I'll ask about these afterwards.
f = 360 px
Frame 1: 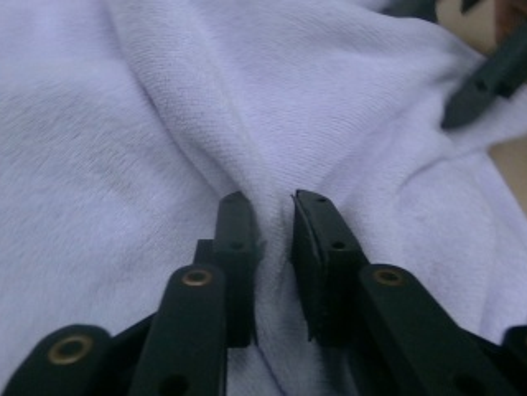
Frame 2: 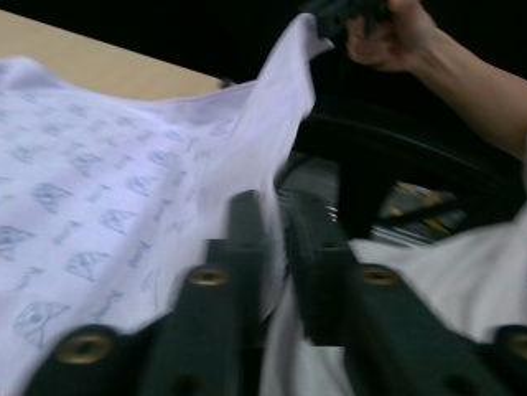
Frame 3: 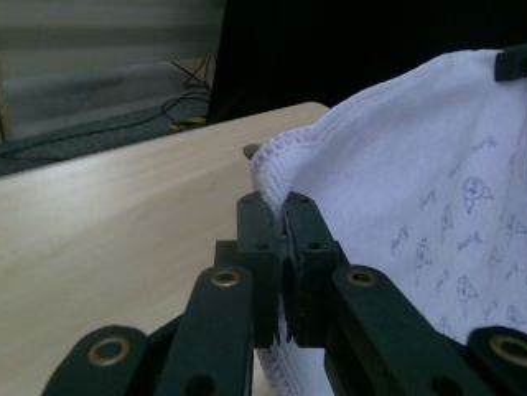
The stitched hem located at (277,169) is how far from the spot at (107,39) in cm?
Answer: 154.4 cm
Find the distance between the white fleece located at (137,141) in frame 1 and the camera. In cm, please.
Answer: 11.1 cm
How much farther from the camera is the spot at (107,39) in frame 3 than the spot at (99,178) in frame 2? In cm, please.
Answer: 104.8 cm
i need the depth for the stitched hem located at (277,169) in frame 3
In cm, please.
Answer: 12.3 cm
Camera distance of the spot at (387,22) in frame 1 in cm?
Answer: 16.9 cm
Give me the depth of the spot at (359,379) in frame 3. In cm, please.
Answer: 6.5 cm
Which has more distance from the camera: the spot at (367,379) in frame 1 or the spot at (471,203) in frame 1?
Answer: the spot at (471,203) in frame 1
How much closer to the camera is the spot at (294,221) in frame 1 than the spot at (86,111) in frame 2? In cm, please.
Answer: 31.9 cm
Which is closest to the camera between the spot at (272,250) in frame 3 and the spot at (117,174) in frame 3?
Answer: the spot at (272,250) in frame 3
